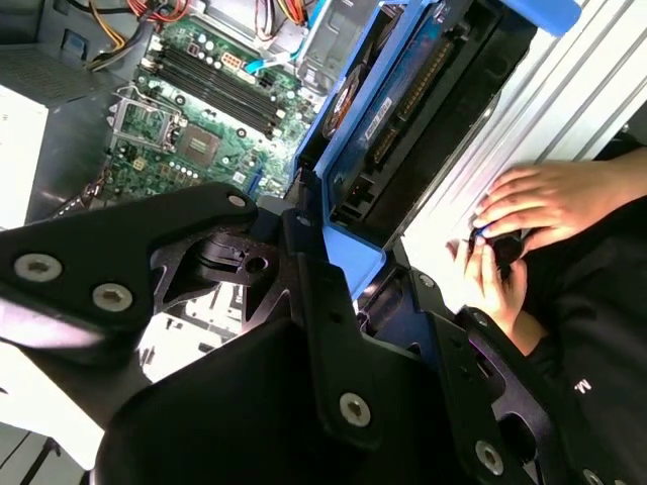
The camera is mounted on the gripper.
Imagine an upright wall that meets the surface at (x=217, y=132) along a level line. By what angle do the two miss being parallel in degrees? 85°.
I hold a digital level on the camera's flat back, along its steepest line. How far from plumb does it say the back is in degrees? 61°.
